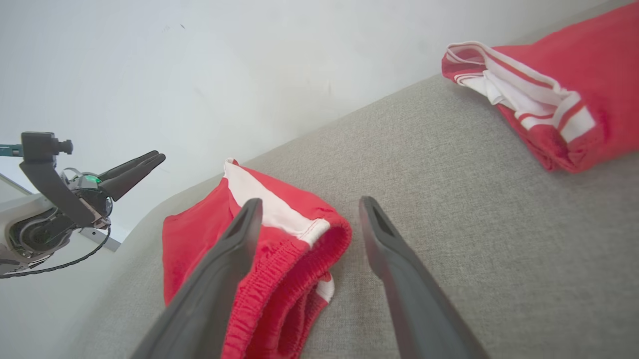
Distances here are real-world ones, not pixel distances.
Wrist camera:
(1) Between point column 578, row 229 and point column 510, row 109, how far is it? Answer in a sentence.
Solution: The straight-line distance between point column 510, row 109 and point column 578, row 229 is 100 mm.
(2) how far away is point column 205, row 340 from the camera in this shot
Answer in a sentence.
Solution: Seen from the camera, point column 205, row 340 lies at a depth of 60 mm.
(3) How much is the distance from point column 205, row 340 to point column 207, row 289? Answer in a sentence.
Solution: distance from point column 205, row 340 to point column 207, row 289 is roughly 13 mm
